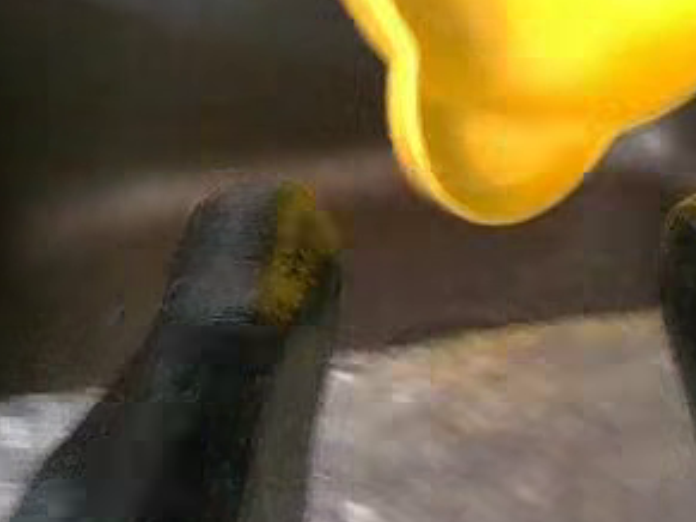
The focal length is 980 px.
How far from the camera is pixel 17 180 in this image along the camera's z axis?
40.4 centimetres

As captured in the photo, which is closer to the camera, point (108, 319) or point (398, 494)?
point (398, 494)

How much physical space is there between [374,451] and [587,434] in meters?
0.03

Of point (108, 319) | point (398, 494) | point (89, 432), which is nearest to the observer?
point (89, 432)

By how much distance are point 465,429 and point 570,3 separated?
0.15 m

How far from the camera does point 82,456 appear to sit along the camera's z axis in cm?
6.7

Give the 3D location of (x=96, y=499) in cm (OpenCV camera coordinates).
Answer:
(-1.6, 1.5, 6.3)

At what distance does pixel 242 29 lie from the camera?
0.44m

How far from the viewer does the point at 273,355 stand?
0.07 m

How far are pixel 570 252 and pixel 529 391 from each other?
14.24 inches

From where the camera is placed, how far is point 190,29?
1.432 ft

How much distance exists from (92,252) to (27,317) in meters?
0.06

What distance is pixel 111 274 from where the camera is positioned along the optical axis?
0.45 meters

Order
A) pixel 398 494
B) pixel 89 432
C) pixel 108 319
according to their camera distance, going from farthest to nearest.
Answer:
pixel 108 319 > pixel 398 494 > pixel 89 432

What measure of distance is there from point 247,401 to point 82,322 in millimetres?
370

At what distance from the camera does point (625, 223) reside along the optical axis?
50.6 centimetres

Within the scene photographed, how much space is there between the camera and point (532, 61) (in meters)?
0.24

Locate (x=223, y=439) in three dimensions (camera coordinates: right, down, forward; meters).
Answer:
(-0.008, 0.012, 0.065)

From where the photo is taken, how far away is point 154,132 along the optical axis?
0.46 metres

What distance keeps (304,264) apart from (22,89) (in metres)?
0.34

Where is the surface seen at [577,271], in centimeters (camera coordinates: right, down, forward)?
(11.5, 0.5, 47.8)
